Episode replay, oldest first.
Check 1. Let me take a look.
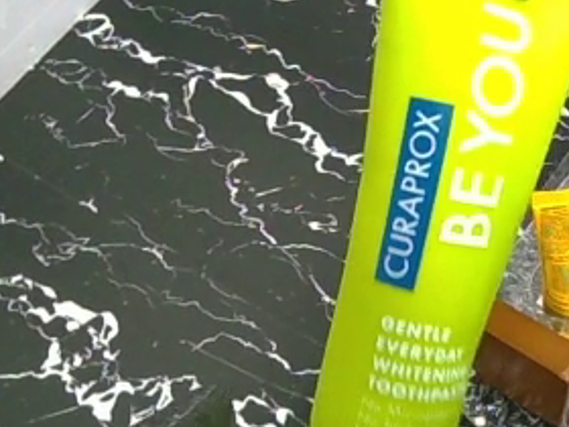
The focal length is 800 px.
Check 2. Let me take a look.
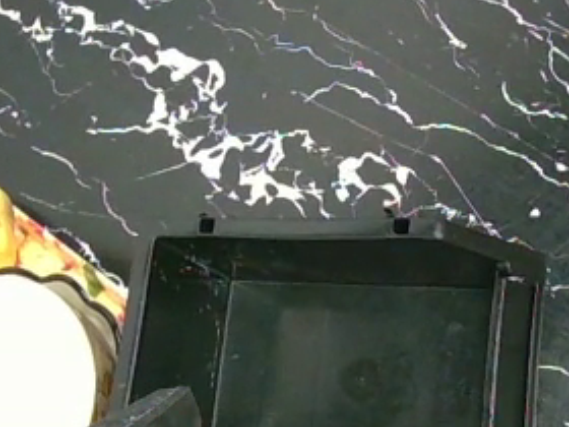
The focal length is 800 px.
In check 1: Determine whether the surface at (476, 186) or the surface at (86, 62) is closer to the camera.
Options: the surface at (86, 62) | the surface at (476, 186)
the surface at (476, 186)
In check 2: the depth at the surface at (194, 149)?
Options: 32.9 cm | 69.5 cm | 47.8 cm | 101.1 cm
47.8 cm
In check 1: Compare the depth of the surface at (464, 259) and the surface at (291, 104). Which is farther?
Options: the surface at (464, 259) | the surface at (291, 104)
the surface at (291, 104)
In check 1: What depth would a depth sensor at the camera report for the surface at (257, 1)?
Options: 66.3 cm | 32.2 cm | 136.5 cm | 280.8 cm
66.3 cm
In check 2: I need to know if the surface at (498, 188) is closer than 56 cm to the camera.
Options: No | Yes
Yes
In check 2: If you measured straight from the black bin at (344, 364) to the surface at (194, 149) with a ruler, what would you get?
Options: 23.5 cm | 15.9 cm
15.9 cm
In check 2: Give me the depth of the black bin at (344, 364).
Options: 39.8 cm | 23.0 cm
39.8 cm
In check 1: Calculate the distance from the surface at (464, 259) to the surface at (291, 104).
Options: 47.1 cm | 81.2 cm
47.1 cm
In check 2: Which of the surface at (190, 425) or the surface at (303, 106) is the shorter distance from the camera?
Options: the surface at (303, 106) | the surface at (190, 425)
the surface at (190, 425)
